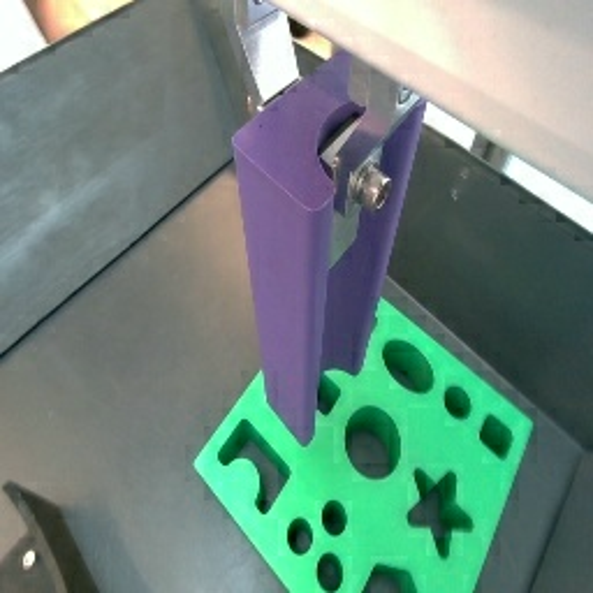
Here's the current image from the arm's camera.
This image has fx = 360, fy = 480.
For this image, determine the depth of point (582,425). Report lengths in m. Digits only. 0.373
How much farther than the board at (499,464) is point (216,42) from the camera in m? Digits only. 0.210
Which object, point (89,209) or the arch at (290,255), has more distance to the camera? point (89,209)
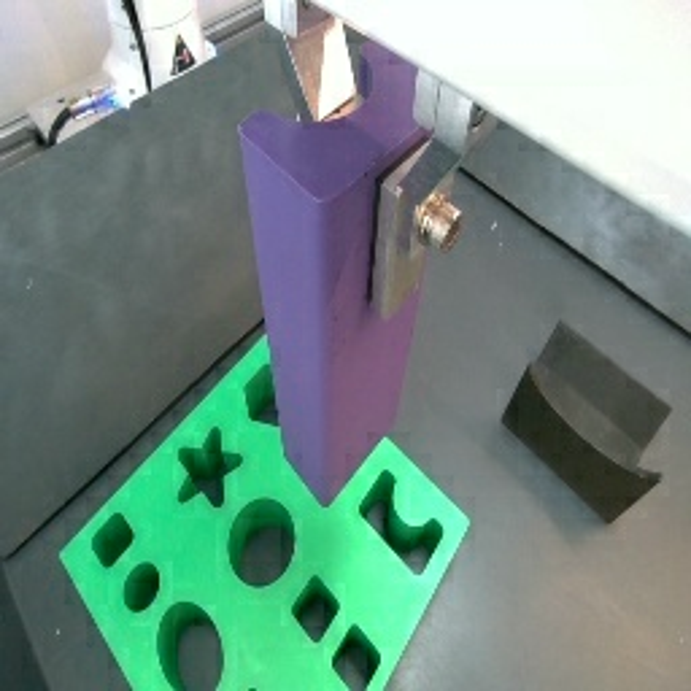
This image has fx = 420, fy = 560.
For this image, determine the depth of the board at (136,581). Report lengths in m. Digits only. 0.327
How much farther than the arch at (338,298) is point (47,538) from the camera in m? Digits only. 0.242
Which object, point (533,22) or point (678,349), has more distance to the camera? point (678,349)
